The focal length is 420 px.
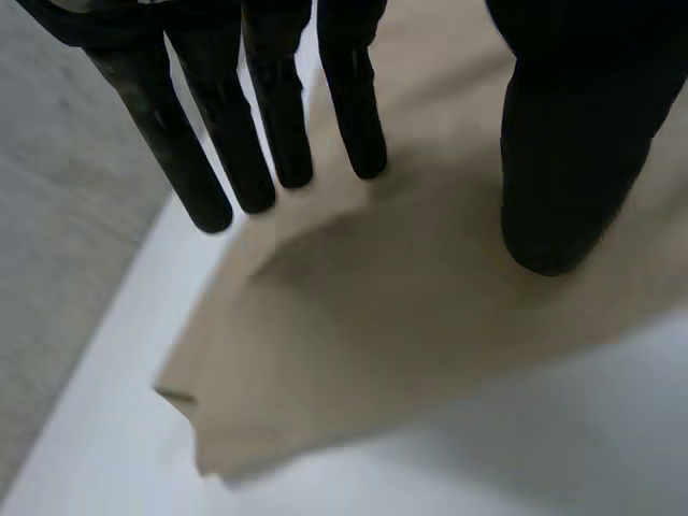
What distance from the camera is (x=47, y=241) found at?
0.467 meters

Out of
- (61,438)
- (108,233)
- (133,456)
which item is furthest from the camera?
(108,233)

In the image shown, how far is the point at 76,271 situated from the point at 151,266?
7.9 centimetres

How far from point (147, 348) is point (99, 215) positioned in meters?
0.227

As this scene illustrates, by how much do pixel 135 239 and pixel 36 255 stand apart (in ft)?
0.350

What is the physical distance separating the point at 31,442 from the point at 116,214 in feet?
0.869

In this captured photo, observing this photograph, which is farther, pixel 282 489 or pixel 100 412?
pixel 100 412

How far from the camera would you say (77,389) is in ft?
1.513

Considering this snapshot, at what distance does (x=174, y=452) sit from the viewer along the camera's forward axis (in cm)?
24.7

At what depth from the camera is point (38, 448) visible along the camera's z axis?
439mm

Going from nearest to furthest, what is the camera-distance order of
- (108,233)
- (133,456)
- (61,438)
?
(133,456) < (61,438) < (108,233)

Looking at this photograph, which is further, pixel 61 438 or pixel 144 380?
pixel 61 438

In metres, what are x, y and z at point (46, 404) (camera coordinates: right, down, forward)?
(-0.321, 0.154, 0.450)

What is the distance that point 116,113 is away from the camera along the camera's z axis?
0.533 metres

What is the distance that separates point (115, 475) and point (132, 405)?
0.181ft

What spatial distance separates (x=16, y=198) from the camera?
0.452 m

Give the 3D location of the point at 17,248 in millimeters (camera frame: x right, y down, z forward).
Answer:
(-351, -14, 448)

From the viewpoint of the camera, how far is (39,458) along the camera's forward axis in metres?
0.432

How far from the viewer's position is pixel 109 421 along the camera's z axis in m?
0.345

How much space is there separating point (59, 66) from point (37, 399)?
1.253ft

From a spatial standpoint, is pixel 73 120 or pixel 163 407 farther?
pixel 73 120

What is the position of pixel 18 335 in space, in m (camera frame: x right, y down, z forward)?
(-0.343, 0.078, 0.440)

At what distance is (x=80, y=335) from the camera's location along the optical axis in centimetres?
47.8
